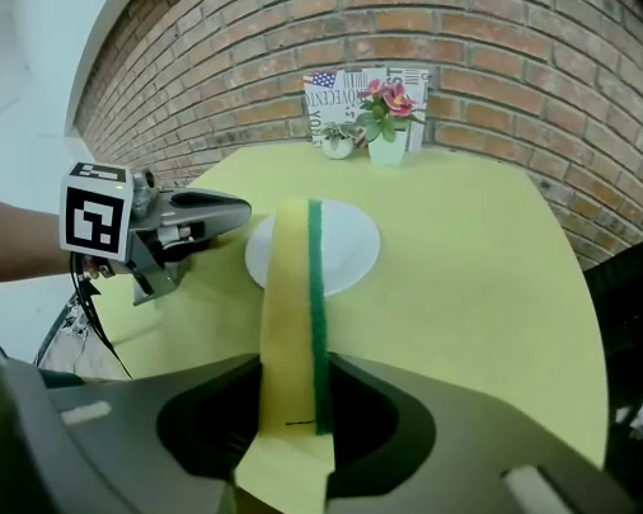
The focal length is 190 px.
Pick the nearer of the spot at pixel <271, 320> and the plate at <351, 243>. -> The spot at pixel <271, 320>
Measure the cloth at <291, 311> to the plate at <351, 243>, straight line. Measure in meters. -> Approx. 0.137 m
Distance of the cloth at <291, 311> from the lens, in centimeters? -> Approx. 9.8 cm
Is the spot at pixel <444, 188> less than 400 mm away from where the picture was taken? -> Yes
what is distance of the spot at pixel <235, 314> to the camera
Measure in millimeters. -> Approx. 177 mm
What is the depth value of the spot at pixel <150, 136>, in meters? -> Approx. 0.638 m
